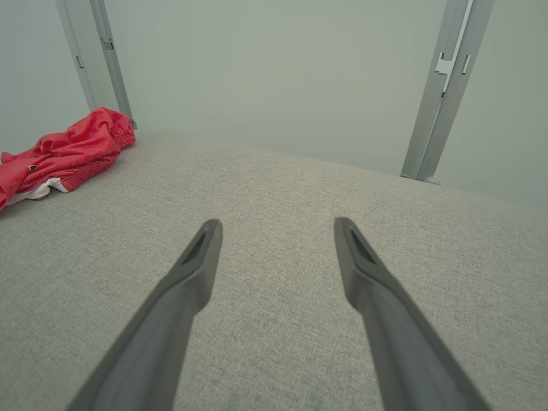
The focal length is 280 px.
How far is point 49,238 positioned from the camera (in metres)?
0.27

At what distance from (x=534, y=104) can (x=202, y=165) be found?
0.58 m

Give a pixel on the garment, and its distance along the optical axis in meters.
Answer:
[51, 160], 0.331 meters

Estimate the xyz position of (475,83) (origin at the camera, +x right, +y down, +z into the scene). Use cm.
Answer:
(37.4, -22.7, 51.9)

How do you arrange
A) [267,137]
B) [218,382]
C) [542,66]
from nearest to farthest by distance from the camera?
1. [218,382]
2. [542,66]
3. [267,137]

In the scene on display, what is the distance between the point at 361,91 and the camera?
2.003 ft

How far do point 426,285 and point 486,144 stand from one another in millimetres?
484

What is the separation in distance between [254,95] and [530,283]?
656 mm

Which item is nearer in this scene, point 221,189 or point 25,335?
point 25,335

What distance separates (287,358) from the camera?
0.599 feet

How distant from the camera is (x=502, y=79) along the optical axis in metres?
0.49

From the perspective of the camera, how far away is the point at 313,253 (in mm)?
256

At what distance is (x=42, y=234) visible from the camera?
279mm

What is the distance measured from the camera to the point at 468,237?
0.913 feet

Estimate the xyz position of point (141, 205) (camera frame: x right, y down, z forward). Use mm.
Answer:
(-152, 0, 319)

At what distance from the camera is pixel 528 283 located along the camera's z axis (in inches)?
9.11

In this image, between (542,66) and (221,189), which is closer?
(221,189)

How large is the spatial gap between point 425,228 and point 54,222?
39.3 centimetres
